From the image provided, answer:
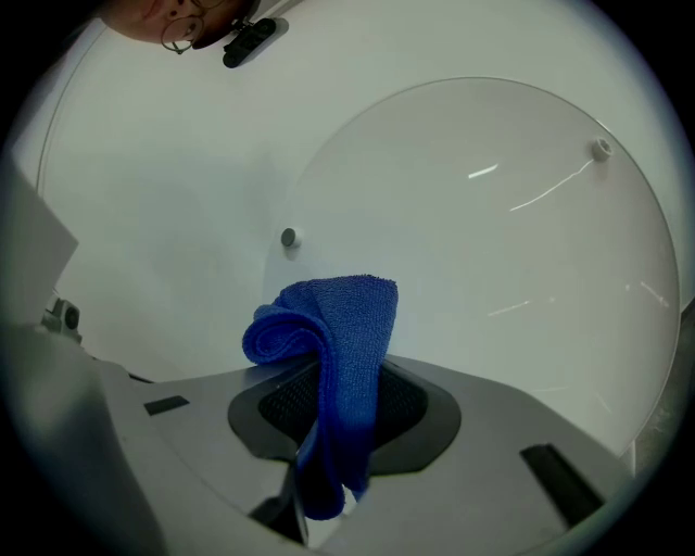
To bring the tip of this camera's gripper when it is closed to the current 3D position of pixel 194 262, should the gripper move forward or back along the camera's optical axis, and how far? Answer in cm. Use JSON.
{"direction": "forward", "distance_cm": 12.4}

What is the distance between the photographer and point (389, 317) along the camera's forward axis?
9.9 cm

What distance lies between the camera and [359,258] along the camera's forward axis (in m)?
0.13

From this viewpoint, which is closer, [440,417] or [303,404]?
[440,417]

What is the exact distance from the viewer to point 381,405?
0.09 metres

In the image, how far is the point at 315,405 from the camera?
0.09m

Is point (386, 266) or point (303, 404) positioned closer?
point (303, 404)

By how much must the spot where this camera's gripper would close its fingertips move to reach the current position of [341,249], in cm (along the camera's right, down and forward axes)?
(0.2, -7.4, 2.3)

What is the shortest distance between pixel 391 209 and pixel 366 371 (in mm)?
109

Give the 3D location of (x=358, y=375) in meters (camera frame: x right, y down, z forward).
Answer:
(0.006, 0.055, 0.082)

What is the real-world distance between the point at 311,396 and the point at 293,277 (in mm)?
99

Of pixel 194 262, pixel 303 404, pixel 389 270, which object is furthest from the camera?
pixel 194 262

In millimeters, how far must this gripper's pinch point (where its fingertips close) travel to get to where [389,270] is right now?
69

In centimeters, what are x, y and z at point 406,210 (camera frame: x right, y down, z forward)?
(4.2, -4.7, 11.0)

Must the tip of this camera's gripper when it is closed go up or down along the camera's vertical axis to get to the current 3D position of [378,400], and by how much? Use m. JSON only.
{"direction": "down", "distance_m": 0.025}

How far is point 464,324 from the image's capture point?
0.11m

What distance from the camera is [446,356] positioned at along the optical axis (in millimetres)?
115

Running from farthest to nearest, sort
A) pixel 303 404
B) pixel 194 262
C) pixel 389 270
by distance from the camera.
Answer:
1. pixel 194 262
2. pixel 389 270
3. pixel 303 404

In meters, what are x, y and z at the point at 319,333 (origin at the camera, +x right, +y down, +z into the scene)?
(-0.016, 0.034, 0.090)

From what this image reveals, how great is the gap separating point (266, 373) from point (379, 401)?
6.9 centimetres

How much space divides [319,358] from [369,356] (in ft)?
0.09

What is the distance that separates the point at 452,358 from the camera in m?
0.11

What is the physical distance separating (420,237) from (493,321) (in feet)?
0.30

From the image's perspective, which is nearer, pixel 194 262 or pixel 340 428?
pixel 340 428

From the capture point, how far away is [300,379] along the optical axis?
71mm

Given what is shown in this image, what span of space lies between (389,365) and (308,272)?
97mm

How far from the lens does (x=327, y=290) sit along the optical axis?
103mm
